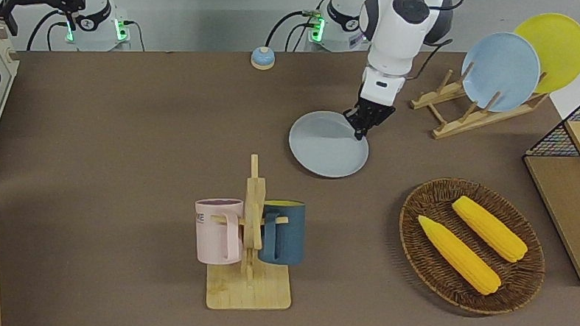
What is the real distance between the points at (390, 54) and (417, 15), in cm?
8.4
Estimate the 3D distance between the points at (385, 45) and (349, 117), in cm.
19.5
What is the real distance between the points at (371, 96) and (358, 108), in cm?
10.7
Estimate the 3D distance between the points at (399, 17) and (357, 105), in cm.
23.6
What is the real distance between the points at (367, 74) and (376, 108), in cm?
9.3
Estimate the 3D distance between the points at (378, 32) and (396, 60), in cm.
6.6
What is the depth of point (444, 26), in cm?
90.5
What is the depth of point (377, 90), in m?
0.892
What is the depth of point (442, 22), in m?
0.902
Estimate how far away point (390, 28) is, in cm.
83.6
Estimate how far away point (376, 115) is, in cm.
101.5
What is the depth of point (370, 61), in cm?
91.0
